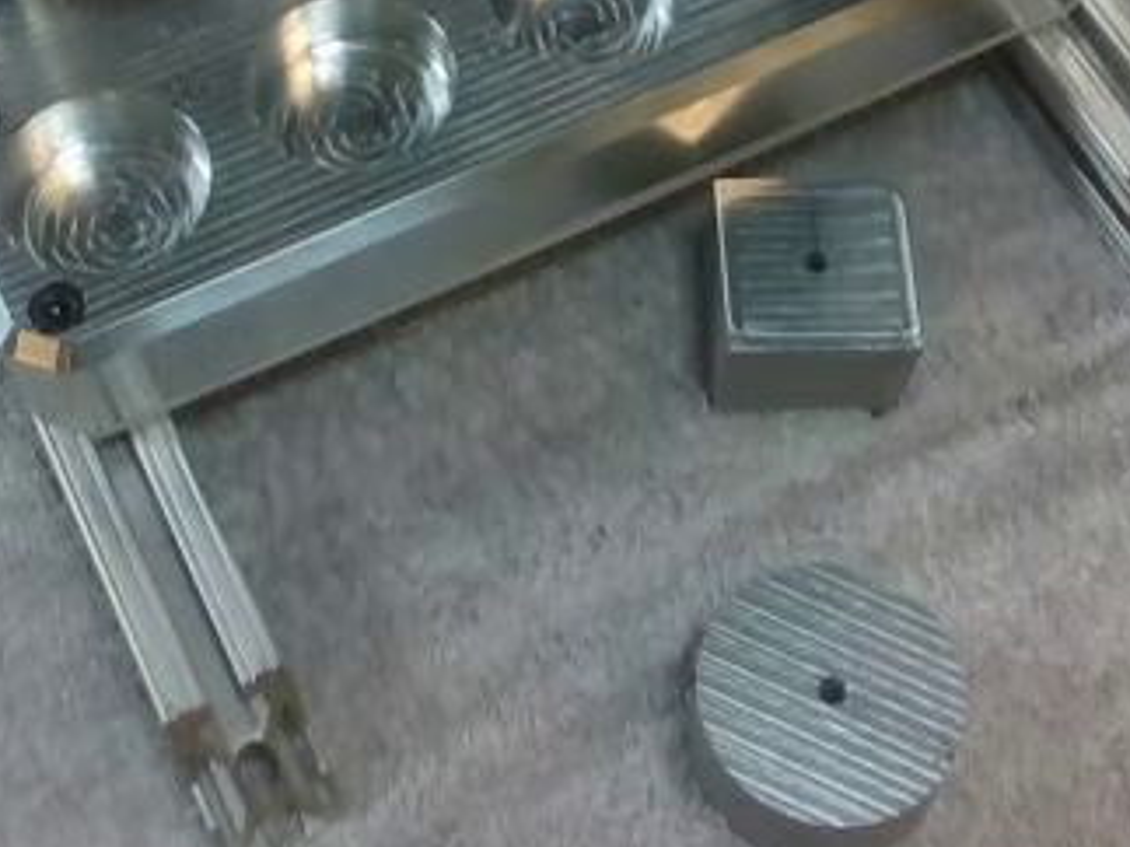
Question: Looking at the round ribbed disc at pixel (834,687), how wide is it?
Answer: Around 4.8 cm across.

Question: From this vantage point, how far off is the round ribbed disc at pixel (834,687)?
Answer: The camera is 38.6 cm from the round ribbed disc at pixel (834,687).

